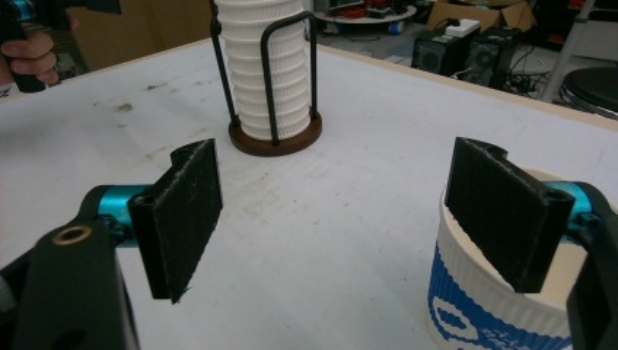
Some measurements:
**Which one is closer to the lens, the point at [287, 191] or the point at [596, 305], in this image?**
the point at [596, 305]

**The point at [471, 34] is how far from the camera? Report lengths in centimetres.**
155.7 centimetres

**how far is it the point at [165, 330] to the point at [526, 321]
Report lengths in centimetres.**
19.1 centimetres

